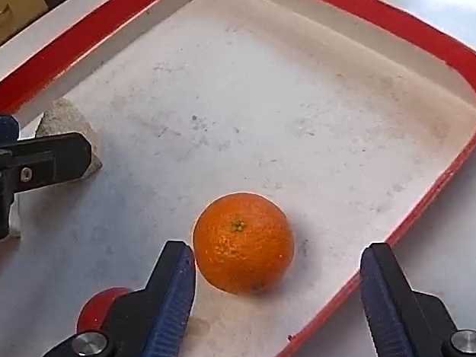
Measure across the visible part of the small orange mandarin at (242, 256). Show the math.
True size ≈ 3.6 cm
Edge pixels: (242, 192), (242, 294)
Size in pixels = 294 - 192 = 102 px
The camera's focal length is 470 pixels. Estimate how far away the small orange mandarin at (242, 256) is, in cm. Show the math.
Depth = focal length × true size / size in pixels = 470 × 3.6 / 102 = 16.6 cm
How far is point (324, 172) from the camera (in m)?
0.199
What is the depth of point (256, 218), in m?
0.159
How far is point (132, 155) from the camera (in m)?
0.221
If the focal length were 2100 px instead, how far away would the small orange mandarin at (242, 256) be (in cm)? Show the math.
Depth = focal length × true size / size in pixels = 2100 × 3.6 / 102 = 74.1 cm
